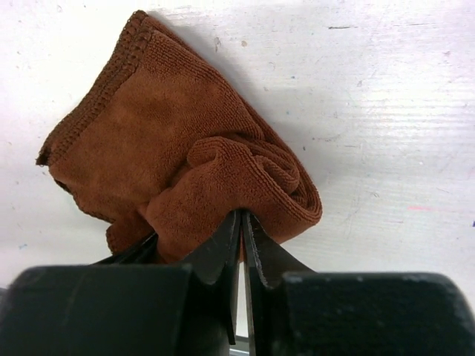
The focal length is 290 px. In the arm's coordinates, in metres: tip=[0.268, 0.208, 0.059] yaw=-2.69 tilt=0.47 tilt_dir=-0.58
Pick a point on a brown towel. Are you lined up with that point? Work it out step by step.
Brown towel: pixel (162, 150)
Going straight down, the gripper lands at: (260, 174)
Offset right in the picture ≈ -0.058 m
Offset up in the picture ≈ 0.019 m
Picture right, in the arm's axes = (cos(yaw), sin(yaw)) = (cos(-2.69), sin(-2.69)) = (-0.900, -0.436)
Picture up, in the arm's axes = (-sin(yaw), cos(yaw)) = (0.436, -0.900)
Move = offset right × picture right + offset up × picture up = -0.058 × (-0.900, -0.436) + 0.019 × (0.436, -0.900) = (0.060, 0.008) m
Goal = tip + move = (0.268, 0.208) + (0.060, 0.008) = (0.328, 0.216) m
Length of the move = √(0.060² + 0.008²) = 0.061 m
Lined up (within 0.02 m)? 0.061 ≥ 0.02, so no
